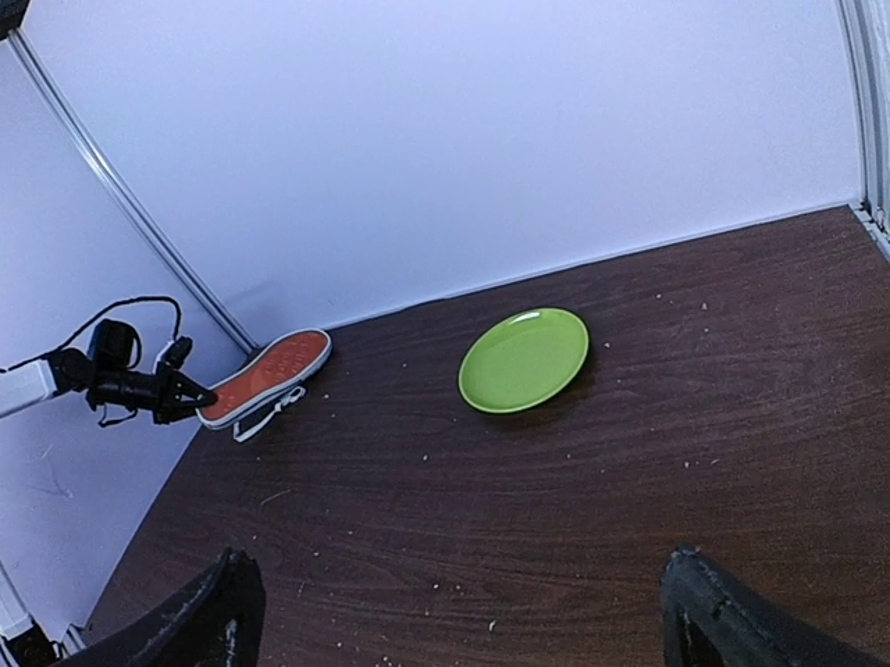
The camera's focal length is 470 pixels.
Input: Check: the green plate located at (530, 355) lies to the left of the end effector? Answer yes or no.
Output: No.
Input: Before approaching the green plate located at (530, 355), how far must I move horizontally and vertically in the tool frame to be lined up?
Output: 0.083 meters right, 0.144 meters down.
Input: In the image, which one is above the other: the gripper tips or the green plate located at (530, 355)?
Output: The green plate located at (530, 355).
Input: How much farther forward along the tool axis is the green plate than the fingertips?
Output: Approximately 0.399 meters.
